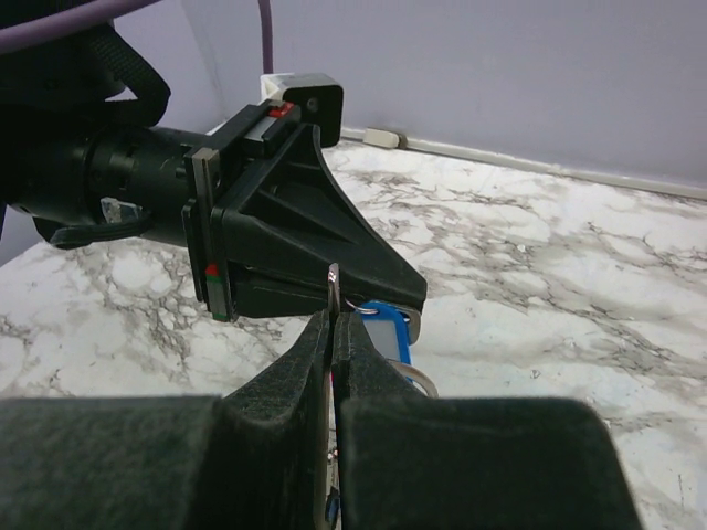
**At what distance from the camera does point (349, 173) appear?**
approx. 23.8 inches

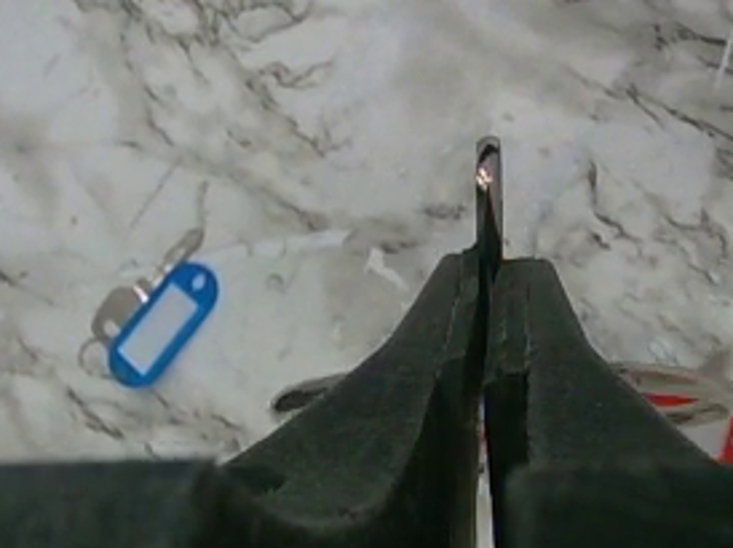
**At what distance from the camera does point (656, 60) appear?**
approx. 12.8 inches

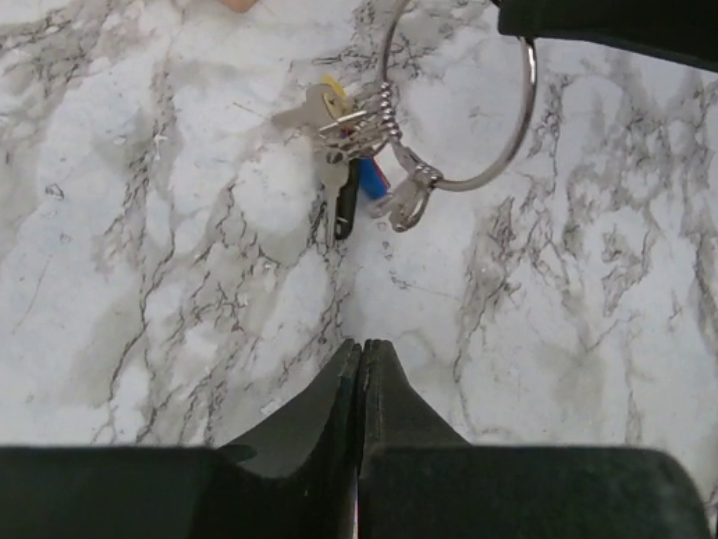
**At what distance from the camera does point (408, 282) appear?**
approx. 12.2 inches

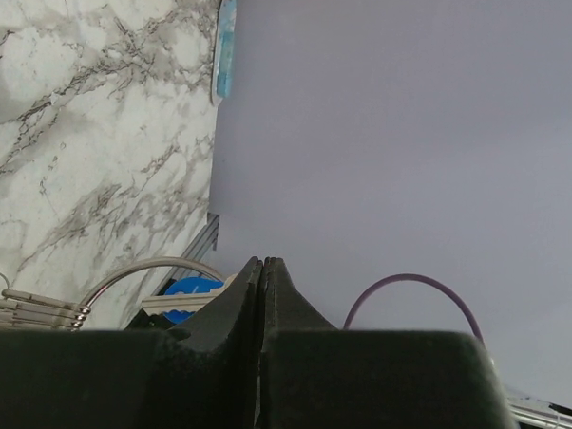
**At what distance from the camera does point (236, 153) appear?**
approx. 27.7 inches

